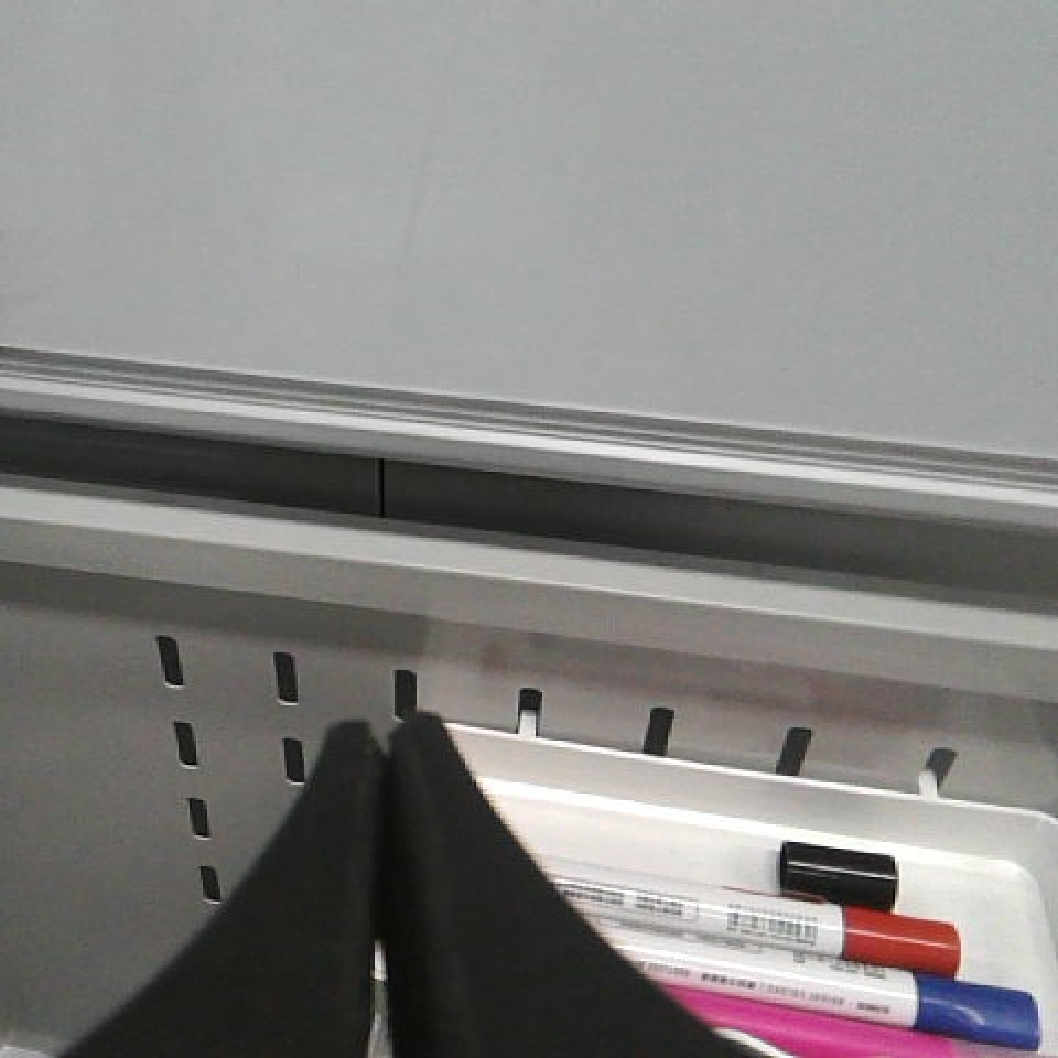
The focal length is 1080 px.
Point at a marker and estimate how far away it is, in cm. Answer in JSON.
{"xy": [732, 968], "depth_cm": 30.1}
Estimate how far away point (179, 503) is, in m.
0.32
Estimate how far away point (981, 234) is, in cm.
22.1
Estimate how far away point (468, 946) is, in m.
0.07
